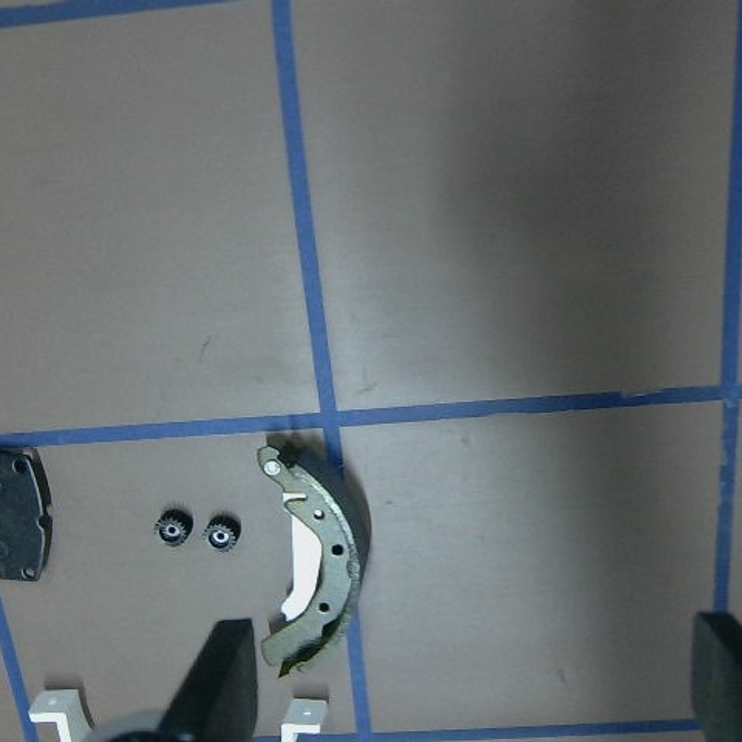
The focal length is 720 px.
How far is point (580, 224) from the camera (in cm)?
40.4
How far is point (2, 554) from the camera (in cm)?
46.4
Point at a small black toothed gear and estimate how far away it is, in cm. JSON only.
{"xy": [173, 526], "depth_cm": 45.5}
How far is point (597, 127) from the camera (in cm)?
38.9
